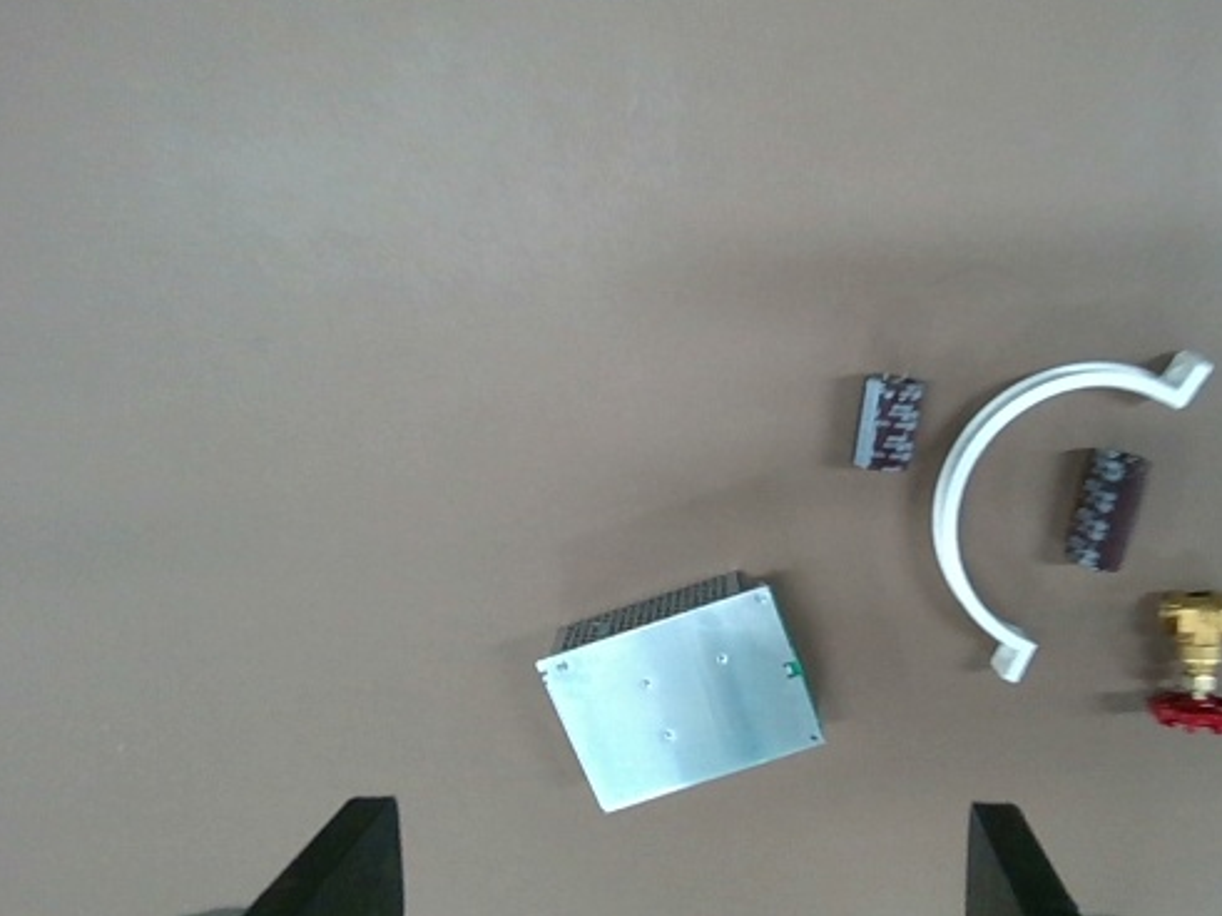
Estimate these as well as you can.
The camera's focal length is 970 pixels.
the dark brown cylindrical capacitor at (1116,474) major axis length (meters) = 0.06
the white C-shaped strip at (1170,387) distance from viewpoint (meters) = 0.49
required jaw opening for the dark brown cylindrical capacitor at (1116,474) (meters) = 0.03
estimated depth of the dark brown cylindrical capacitor at (1116,474) (meters) = 0.50
